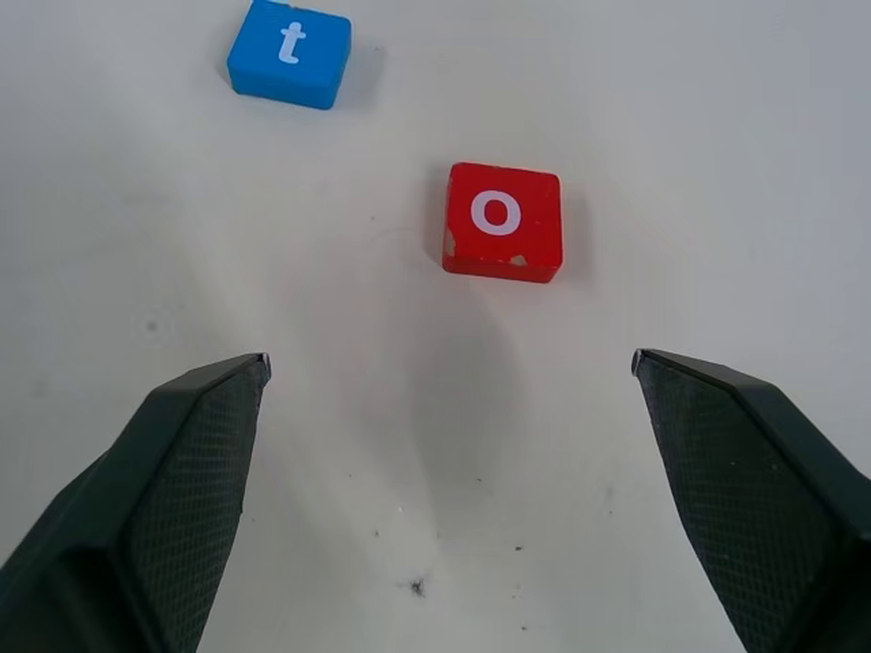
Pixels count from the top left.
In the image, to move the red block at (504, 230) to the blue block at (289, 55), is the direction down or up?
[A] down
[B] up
[B] up

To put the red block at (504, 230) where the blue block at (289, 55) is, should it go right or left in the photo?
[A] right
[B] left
[B] left

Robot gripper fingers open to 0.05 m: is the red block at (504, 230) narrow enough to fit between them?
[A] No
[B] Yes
[B] Yes

